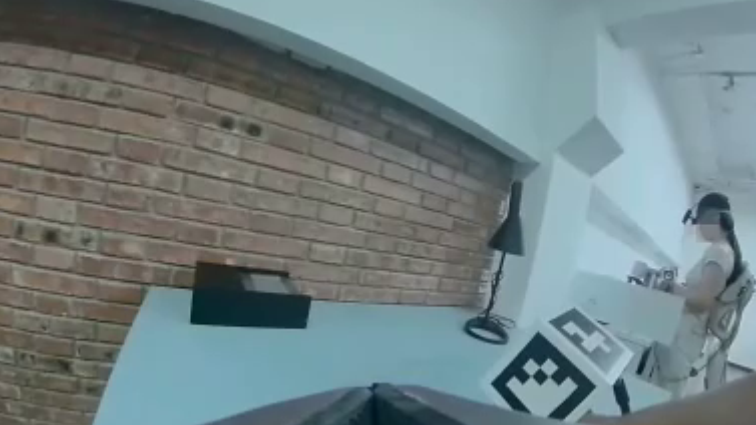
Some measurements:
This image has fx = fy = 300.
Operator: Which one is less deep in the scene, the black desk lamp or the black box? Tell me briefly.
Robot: The black box, I think.
